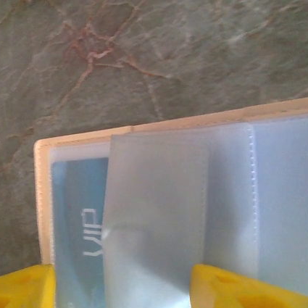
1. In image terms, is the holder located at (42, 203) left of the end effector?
Yes
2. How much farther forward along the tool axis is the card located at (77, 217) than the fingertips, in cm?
3.6 cm forward.
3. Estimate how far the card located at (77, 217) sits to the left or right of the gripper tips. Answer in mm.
About 20 mm left.
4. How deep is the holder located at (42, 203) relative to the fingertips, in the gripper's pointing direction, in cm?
Still 6.2 cm.
